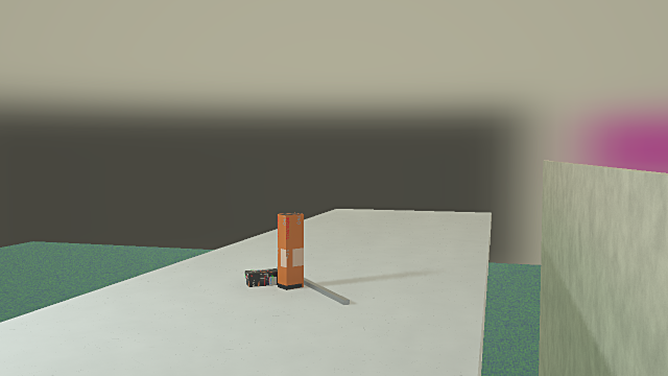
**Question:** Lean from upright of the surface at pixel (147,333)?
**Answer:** 90°

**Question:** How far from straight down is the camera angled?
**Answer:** 87°

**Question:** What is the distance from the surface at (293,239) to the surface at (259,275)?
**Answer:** 90 mm

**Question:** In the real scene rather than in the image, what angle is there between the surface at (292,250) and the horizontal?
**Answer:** 90°

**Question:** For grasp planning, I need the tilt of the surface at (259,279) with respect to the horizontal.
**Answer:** 89°

